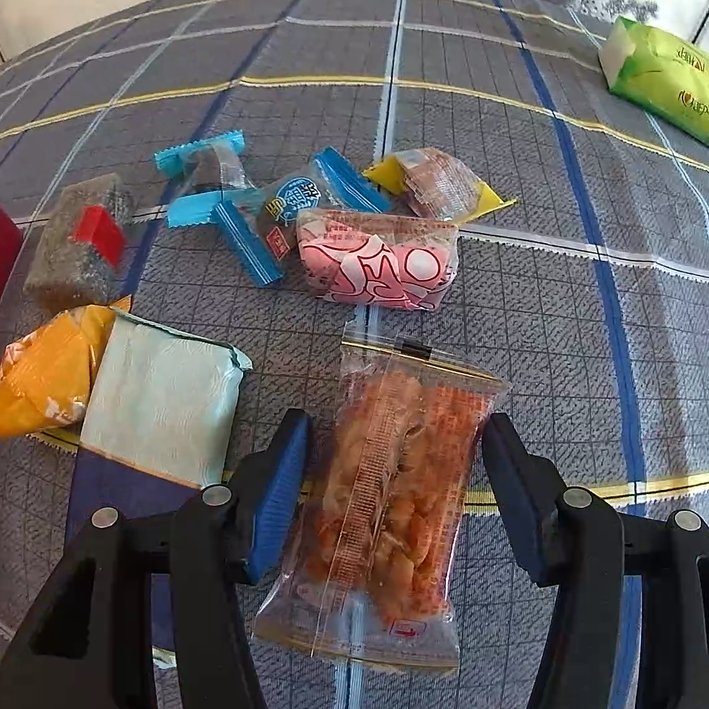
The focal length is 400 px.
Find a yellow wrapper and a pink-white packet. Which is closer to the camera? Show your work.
Yellow wrapper: at (439, 181), depth ≈ 14.8 cm
Pink-white packet: at (381, 262), depth ≈ 11.9 cm
Compare the depths: 11.9 < 14.8
Answer: pink-white packet
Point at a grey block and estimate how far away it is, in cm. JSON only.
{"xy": [84, 249], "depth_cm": 12.0}
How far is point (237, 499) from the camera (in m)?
0.073
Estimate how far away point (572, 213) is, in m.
0.177
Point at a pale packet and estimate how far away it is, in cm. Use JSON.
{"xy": [163, 403], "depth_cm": 10.9}
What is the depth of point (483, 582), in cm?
10.6
